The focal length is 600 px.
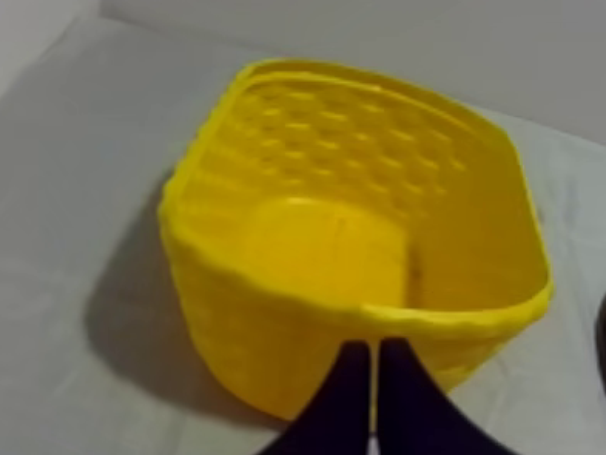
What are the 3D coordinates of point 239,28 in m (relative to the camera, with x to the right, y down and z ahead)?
(-0.077, -0.233, 0.672)

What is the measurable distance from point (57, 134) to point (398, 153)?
0.289m

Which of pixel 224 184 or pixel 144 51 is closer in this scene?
pixel 224 184

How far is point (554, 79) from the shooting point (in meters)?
0.641

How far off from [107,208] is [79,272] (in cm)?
6.6

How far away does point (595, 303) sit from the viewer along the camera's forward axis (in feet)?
1.442

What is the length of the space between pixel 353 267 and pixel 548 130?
0.387m

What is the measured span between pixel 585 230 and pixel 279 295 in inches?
15.47

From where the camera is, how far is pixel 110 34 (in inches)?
25.70

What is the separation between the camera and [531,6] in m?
0.601

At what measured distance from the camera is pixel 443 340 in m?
0.239

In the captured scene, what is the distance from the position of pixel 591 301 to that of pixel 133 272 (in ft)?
1.150

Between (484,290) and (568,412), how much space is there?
0.106 meters

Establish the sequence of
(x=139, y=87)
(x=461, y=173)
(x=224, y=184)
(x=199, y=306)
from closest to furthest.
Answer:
1. (x=199, y=306)
2. (x=224, y=184)
3. (x=461, y=173)
4. (x=139, y=87)

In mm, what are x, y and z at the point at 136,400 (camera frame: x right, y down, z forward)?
(-92, 93, 308)

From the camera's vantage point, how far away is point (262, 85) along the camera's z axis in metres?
0.400

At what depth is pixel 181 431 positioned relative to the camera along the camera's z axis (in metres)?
0.300

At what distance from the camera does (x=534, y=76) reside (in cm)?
64.4

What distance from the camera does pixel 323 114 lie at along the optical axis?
43.1cm

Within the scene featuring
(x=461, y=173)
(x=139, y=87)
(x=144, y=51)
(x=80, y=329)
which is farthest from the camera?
(x=144, y=51)

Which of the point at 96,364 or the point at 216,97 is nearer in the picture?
the point at 96,364

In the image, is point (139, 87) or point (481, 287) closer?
point (481, 287)

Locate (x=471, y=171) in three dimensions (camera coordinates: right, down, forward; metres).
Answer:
(0.119, -0.040, 0.413)
